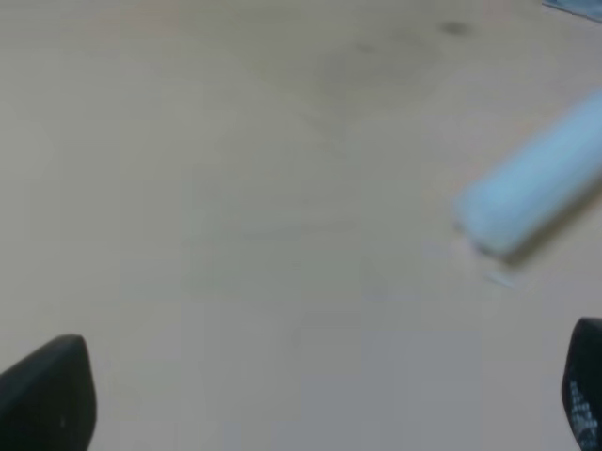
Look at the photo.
Is the surface at (512, 419) or the surface at (186, 243) the nearer one? Answer in a sentence.
Answer:
It's the surface at (512, 419).
Am I right that the surface at (106, 324) is closer to the camera than the surface at (382, 85), or not?
Answer:
yes
I need to know if the surface at (151, 168) is closer than 570 millimeters to the camera.
Answer:
yes
How far into the scene is the surface at (179, 276), counting from the camera? Answer in a sentence.
Answer:
The depth is 382 millimeters.
The surface at (382, 85) and the surface at (106, 324): distance? Tell me briefly.
Answer:
Approximately 287 millimeters.
Camera distance of the surface at (456, 405)? Tell me briefly.
Answer:
Maybe 341 millimeters.
